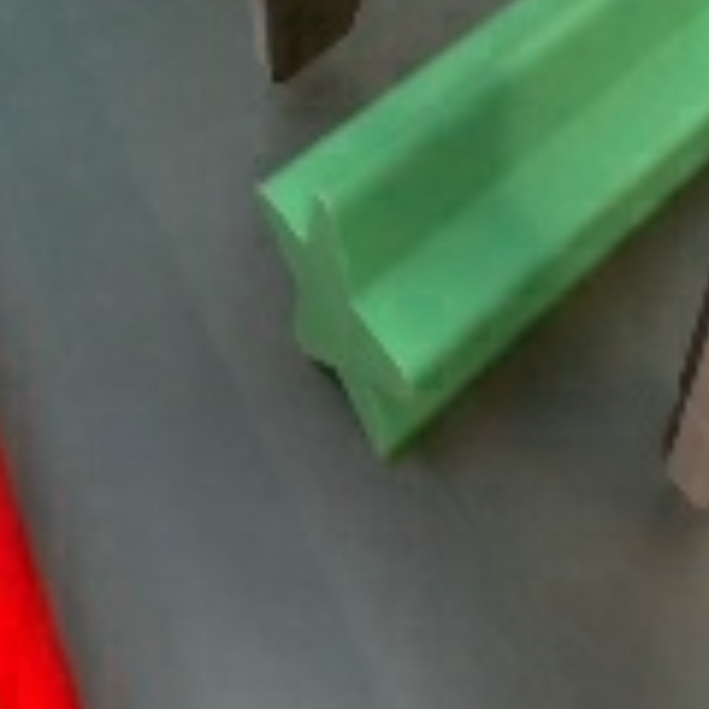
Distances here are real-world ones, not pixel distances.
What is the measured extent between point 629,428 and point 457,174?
0.039 meters

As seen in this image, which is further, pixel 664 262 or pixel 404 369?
pixel 664 262

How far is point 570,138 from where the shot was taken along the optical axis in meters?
0.137

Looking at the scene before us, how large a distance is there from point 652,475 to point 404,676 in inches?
1.72

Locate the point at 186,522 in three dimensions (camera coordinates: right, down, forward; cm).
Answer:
(-2.4, 1.8, 13.4)

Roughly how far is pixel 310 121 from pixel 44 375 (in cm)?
5.8

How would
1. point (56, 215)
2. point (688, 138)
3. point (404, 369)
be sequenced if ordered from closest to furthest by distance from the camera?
point (404, 369) → point (688, 138) → point (56, 215)

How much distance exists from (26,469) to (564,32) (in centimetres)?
9.3

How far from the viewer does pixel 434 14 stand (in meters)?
0.185

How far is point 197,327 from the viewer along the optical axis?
15.1 centimetres

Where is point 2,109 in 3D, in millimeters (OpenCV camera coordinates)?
(-65, -34, 177)

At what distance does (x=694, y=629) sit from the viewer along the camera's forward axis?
0.123 metres

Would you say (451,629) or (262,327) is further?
(262,327)

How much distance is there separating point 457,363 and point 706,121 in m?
0.051

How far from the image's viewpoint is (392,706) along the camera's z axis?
12.0 cm

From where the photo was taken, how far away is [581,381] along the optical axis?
0.469ft

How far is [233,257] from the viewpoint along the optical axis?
158 mm

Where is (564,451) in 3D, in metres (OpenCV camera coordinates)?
(0.032, 0.011, 0.137)

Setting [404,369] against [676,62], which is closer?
[404,369]

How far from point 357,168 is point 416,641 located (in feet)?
0.158

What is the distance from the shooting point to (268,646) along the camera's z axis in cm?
12.5

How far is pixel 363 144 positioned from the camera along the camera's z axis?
0.418 ft

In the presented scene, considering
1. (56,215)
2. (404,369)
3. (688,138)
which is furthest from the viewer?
(56,215)
